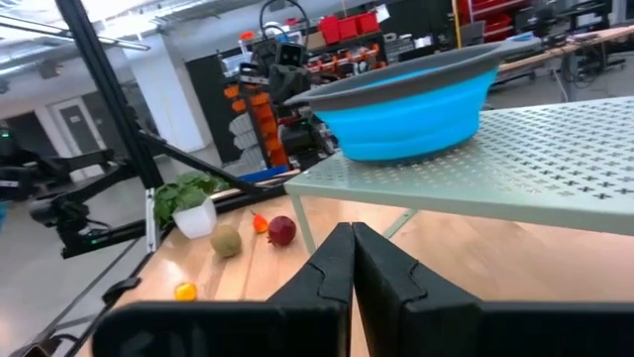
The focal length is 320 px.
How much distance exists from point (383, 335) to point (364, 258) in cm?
1.9

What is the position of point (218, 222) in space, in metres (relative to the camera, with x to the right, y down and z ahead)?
(-0.228, 0.095, 0.728)

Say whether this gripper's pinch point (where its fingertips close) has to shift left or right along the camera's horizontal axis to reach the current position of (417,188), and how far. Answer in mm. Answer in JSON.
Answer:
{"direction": "right", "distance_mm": 66}

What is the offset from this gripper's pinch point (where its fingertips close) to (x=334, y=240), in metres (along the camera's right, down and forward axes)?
(-0.006, -0.002, -0.021)

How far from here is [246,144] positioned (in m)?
2.911

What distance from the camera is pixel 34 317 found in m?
2.316

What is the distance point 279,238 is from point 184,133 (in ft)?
16.875

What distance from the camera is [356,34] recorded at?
2.206 metres

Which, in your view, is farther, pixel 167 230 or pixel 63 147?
pixel 63 147

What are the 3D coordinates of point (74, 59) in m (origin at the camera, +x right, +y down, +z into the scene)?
(-3.368, -1.679, 4.371)

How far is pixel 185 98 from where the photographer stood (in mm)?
4954

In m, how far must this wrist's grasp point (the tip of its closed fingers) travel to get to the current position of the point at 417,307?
0.055

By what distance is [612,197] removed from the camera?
17.1cm

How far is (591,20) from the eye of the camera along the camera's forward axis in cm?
367.7

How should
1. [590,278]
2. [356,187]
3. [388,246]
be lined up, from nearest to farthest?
[388,246] → [356,187] → [590,278]

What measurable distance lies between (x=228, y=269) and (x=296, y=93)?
313 mm

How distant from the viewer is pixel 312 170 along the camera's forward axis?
0.368 meters

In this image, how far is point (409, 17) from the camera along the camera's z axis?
4507mm

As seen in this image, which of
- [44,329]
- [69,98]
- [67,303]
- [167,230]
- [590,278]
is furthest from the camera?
[69,98]

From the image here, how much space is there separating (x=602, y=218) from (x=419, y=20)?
5.078 m

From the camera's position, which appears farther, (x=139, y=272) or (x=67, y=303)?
(x=67, y=303)

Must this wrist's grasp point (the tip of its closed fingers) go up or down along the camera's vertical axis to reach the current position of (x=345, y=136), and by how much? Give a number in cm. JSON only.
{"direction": "up", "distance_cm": 6.1}

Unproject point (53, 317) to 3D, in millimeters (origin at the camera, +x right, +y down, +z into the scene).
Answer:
(-1871, 969, 2238)

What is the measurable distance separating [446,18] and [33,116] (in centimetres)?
595.0

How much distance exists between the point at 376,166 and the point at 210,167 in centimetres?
51.8

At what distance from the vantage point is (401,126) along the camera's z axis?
0.881ft

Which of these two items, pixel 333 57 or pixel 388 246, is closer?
pixel 388 246
